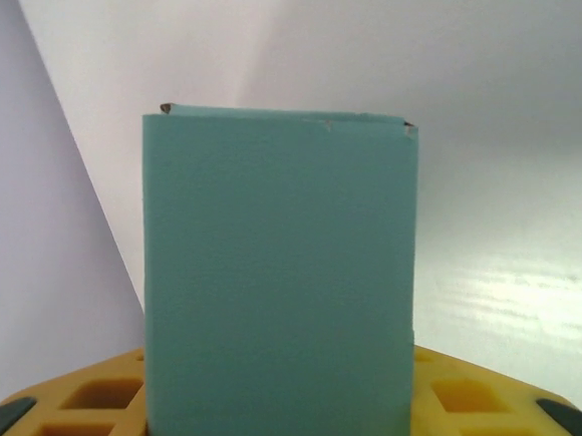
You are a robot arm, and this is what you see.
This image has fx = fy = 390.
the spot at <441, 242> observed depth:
6.4 inches.
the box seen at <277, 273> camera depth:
2.4 inches.
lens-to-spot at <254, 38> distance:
8.0 inches.
